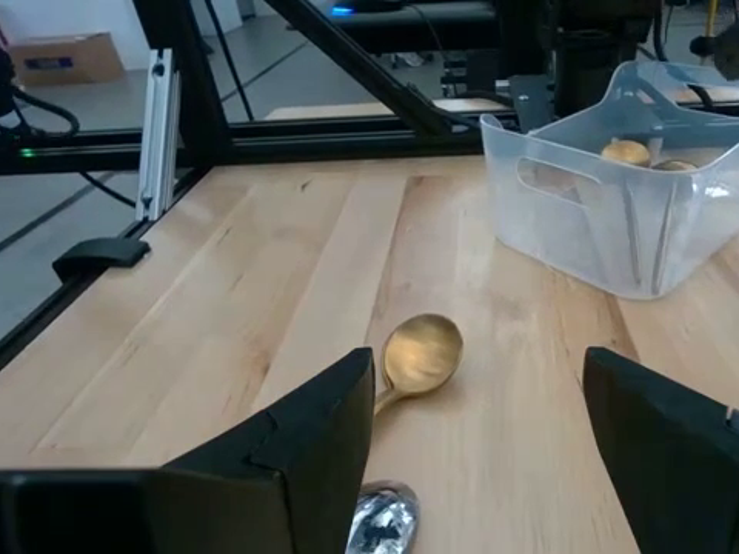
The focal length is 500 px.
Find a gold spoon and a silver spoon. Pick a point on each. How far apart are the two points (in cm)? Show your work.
Gold spoon: at (424, 345), depth ≈ 23.0 cm
Silver spoon: at (387, 508), depth ≈ 18.5 cm
Offset in the image plane ≈ 5.6 cm
Depth offset = 23.0 - 18.5 = 4.5 cm
Total distance = √(offset in the image plane² + depth offset²) = √(5.6² + 4.5²) = 7.2 cm
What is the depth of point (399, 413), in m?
0.226
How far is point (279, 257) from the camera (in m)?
0.341
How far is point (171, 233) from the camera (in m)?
0.381
